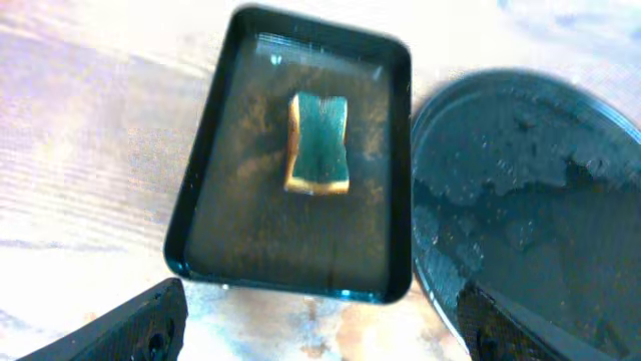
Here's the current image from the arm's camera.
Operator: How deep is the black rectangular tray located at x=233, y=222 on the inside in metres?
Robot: 0.031 meters
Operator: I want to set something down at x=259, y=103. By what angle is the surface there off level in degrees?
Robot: 1 deg
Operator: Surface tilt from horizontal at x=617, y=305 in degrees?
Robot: 0 deg
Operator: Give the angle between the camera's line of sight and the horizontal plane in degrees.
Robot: 66 deg
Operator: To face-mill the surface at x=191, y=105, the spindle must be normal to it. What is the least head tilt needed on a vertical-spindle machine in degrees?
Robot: 0 deg
